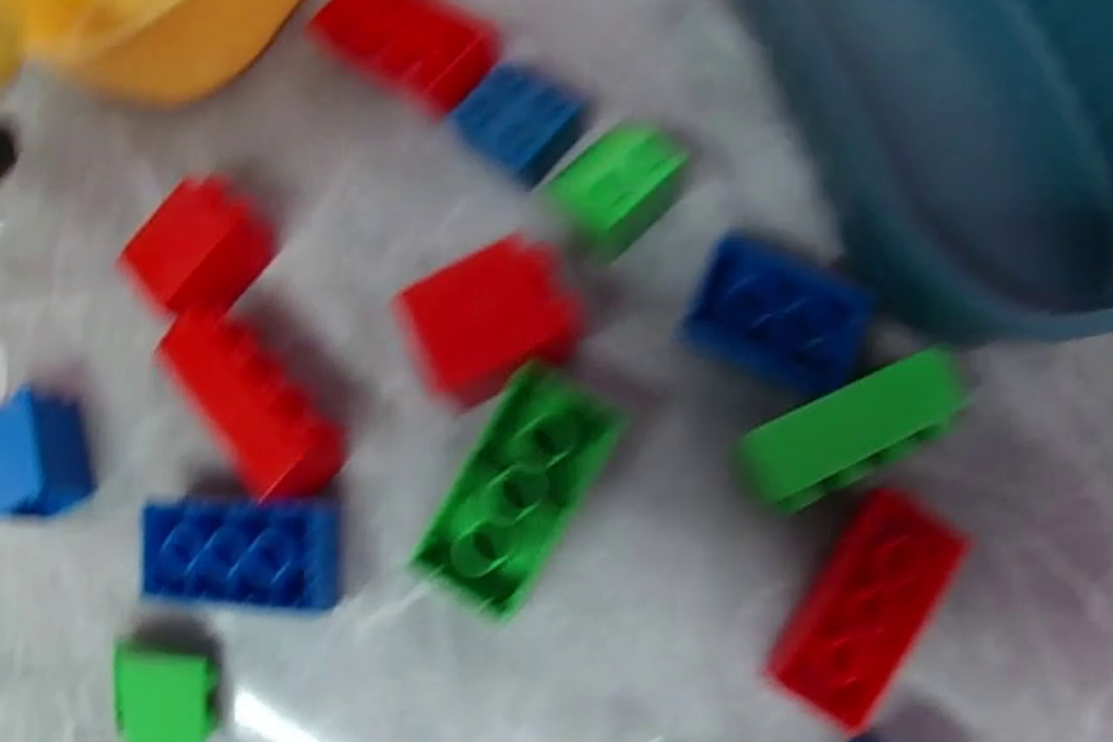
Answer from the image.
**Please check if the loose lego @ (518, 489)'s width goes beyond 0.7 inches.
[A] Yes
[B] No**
A

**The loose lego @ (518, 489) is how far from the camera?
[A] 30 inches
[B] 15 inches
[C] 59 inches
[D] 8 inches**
D

